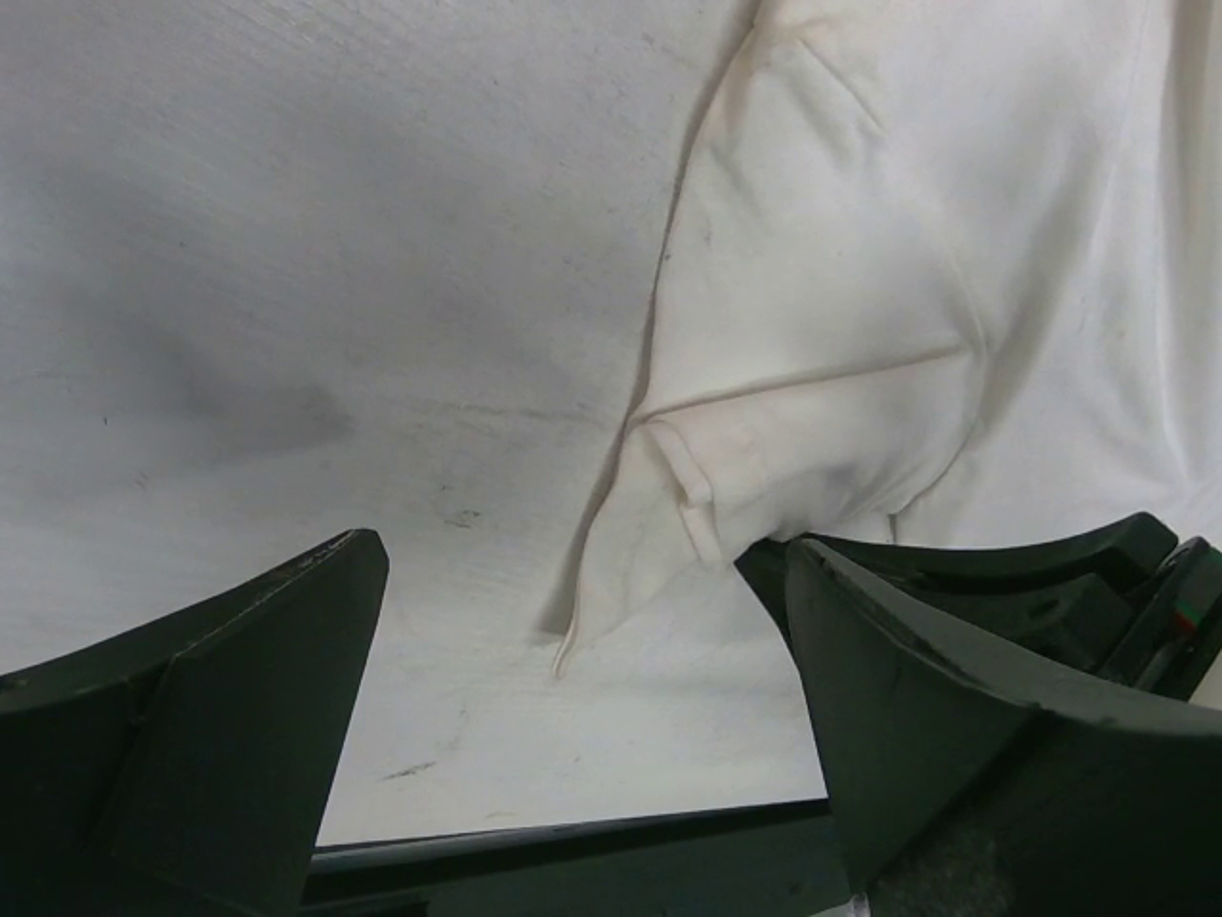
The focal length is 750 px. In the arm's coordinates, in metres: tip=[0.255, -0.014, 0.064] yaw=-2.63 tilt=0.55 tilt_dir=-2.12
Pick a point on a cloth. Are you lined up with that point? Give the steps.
Cloth: pixel (940, 319)
Spot straight below the gripper: (488, 423)
Offset right in the picture ≈ 0.158 m
Offset up in the picture ≈ -0.005 m, ignoring height (the point only appears above the landing spot because of the viewpoint)
Picture right, in the arm's axes = (cos(yaw), sin(yaw)) = (cos(-2.63), sin(-2.63)) = (-0.872, -0.490)
Picture up, in the arm's axes = (-sin(yaw), cos(yaw)) = (0.490, -0.872)
Move = offset right × picture right + offset up × picture up = 0.158 × (-0.872, -0.490) + (-0.005) × (0.490, -0.872) = (-0.140, -0.073) m
Goal = tip + move = (0.255, -0.014) + (-0.140, -0.073) = (0.115, -0.087) m
Distance to move = √((-0.140)² + (-0.073)²) = 0.158 m
Lined up (within 0.02 m)? 0.158 ≥ 0.02, so no
